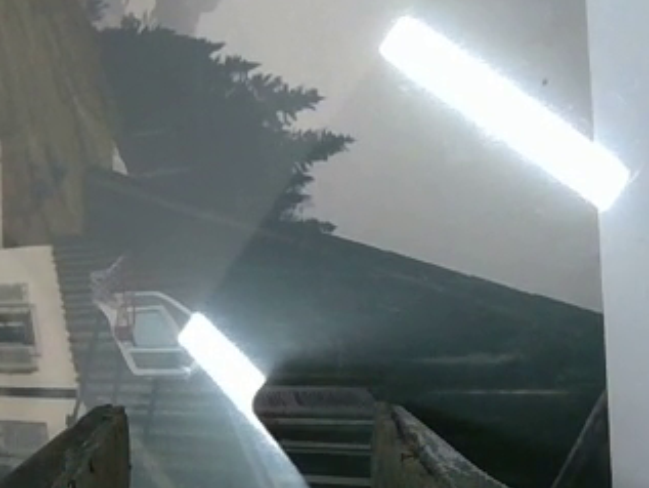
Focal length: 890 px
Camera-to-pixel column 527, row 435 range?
14 centimeters
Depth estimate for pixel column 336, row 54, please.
16 centimeters
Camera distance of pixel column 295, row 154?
16 centimeters
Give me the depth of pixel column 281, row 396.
16 centimeters
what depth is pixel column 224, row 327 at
17 centimeters
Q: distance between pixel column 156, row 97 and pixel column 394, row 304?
6 centimeters
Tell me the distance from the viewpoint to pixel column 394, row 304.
15 centimeters
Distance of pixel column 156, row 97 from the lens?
17 centimeters
